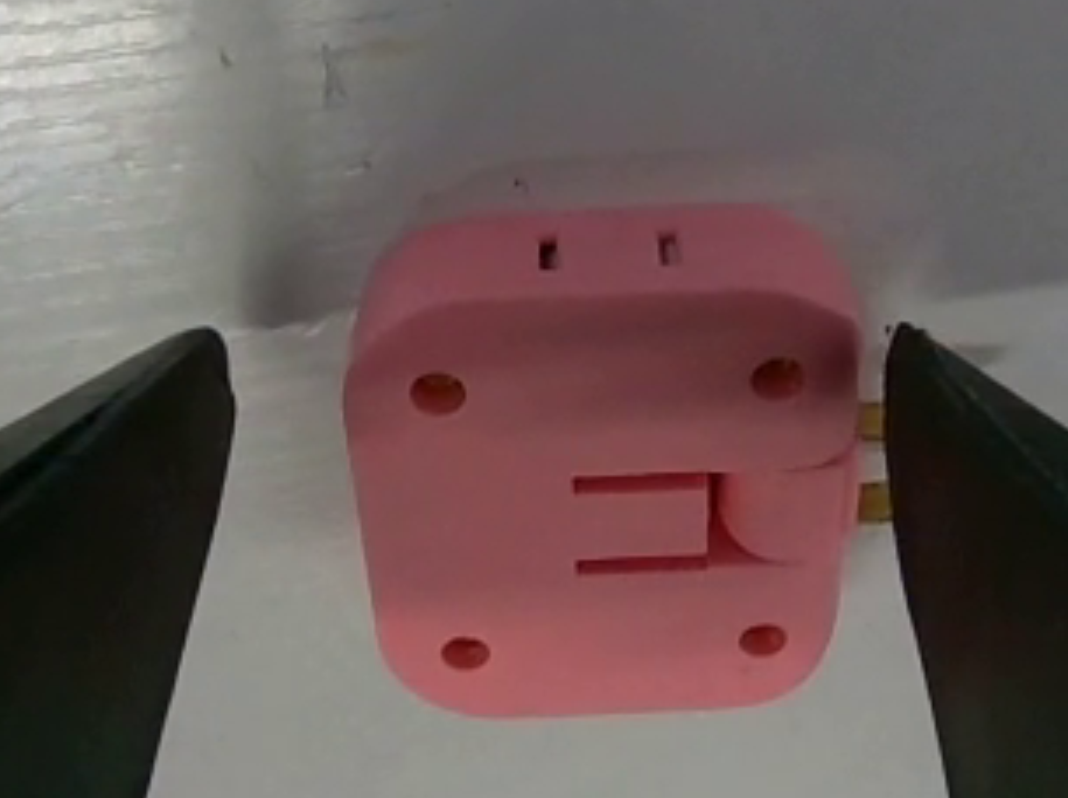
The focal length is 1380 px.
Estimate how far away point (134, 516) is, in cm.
12.1
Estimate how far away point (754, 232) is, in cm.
14.9
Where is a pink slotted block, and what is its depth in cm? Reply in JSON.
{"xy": [597, 397], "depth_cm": 14.6}
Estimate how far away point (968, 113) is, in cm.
14.9
